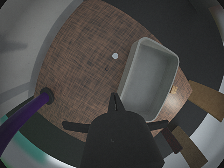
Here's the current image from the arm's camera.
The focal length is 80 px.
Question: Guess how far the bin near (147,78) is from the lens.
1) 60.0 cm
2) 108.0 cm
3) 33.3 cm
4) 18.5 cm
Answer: 3

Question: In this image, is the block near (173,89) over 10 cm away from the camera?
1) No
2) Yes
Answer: 2

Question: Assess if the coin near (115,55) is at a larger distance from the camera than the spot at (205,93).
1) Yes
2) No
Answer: 2

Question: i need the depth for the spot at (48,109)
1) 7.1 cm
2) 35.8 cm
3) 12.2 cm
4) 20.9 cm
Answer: 2

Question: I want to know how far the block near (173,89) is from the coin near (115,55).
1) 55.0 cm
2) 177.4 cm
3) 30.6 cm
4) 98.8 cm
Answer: 3

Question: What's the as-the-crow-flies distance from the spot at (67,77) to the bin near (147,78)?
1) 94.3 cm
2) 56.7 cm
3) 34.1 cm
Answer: 3

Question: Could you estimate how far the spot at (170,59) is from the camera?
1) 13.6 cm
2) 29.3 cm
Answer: 2

